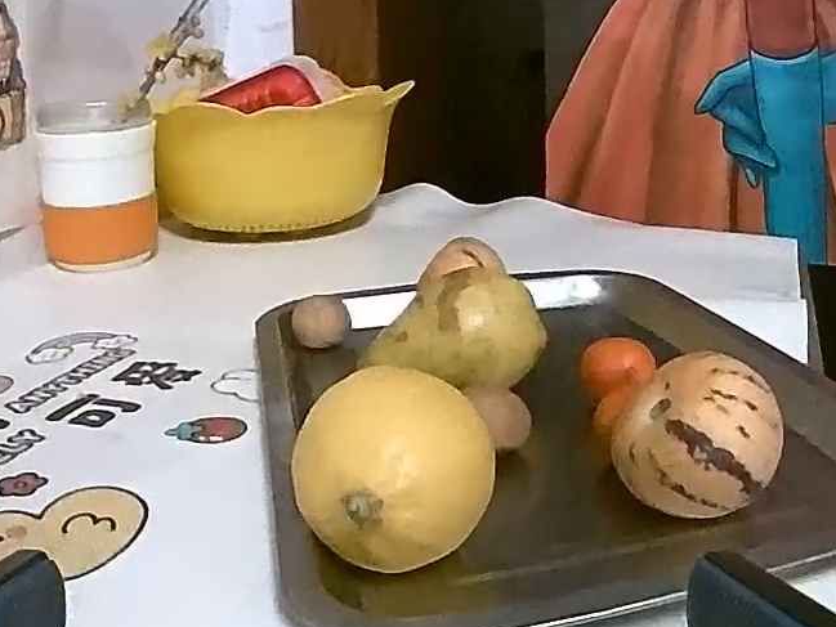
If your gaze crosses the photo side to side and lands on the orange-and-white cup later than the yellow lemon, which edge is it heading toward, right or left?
left
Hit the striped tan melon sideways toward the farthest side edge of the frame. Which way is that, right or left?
left
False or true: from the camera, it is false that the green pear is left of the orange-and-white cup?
true
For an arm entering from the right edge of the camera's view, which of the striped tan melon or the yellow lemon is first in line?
the striped tan melon
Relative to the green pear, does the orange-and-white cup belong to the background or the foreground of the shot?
the background
